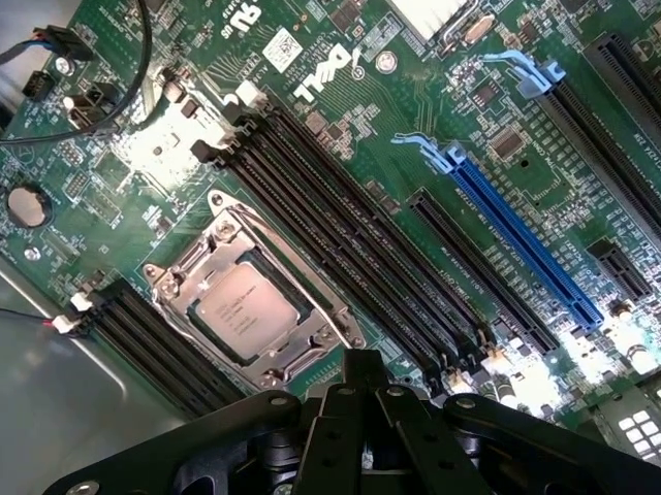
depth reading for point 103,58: 17.8 centimeters.
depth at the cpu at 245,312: 19.9 centimeters.
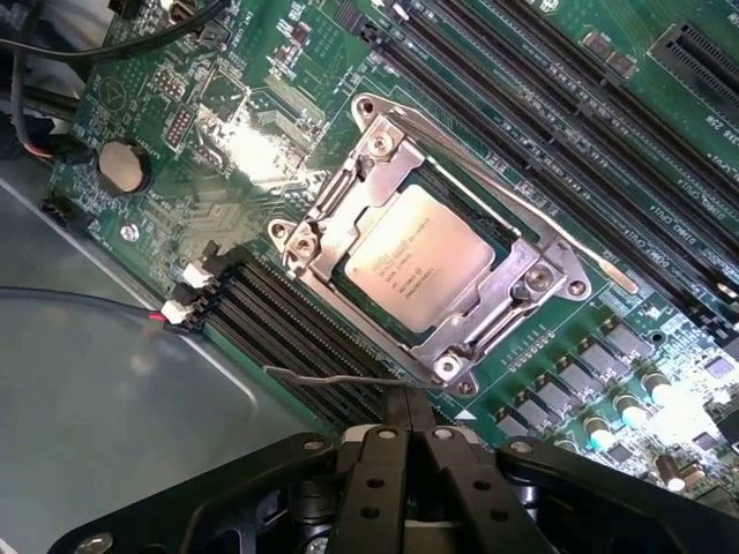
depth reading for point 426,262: 16.0 centimeters.
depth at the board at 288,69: 15.9 centimeters.
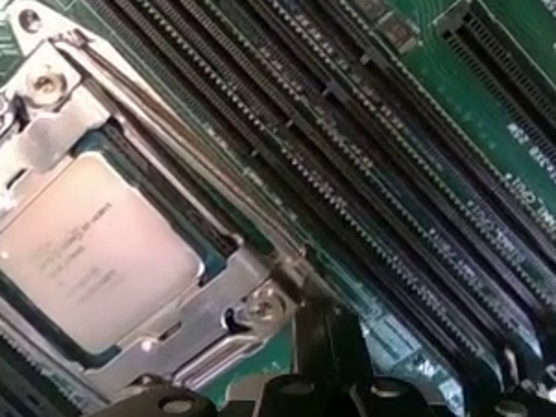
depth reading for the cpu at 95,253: 17.0 centimeters.
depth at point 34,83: 15.6 centimeters.
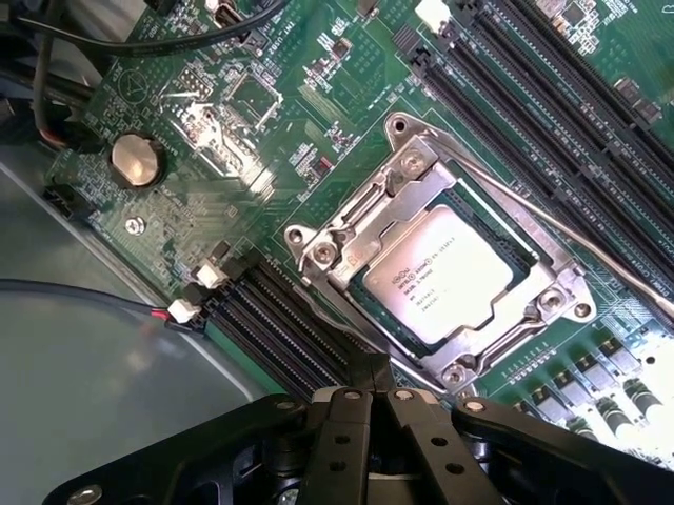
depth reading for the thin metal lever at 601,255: 12.1 centimeters.
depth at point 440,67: 13.6 centimeters.
